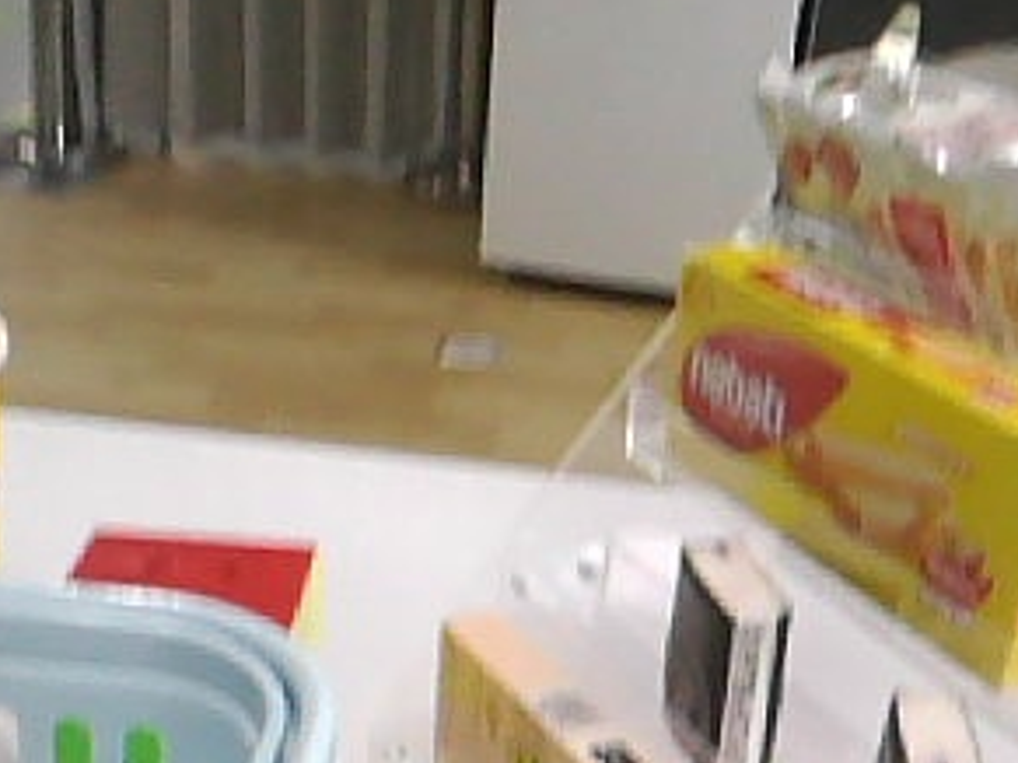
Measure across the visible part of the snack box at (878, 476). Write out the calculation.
Actual size ≈ 8.8 cm
Edges: (834, 566), (950, 335)
Size in pixels = sqrt((950 - 834)^2 + (566 - 335)^2) = 258 px
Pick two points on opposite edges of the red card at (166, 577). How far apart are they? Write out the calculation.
Actual size ≈ 9.0 cm
Edges: (71, 570), (316, 588)
Size in pixels = sqrt((316 - 71)^2 + (588 - 570)^2) = 246 px
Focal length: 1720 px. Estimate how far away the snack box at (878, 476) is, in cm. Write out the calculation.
Distance = focal length * actual size / size in pixels = 1720 * 8.8 / 258 = 58.7 cm
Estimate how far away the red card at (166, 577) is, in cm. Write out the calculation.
Distance = focal length * actual size / size in pixels = 1720 * 9.0 / 246 = 62.9 cm
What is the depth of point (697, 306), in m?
0.629
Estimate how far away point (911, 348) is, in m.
0.555
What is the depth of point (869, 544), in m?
0.573
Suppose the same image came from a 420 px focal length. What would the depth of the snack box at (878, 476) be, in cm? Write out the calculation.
Distance = focal length * actual size / size in pixels = 420 * 8.8 / 258 = 14.3 cm
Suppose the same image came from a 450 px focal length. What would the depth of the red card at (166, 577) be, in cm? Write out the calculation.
Distance = focal length * actual size / size in pixels = 450 * 9.0 / 246 = 16.5 cm
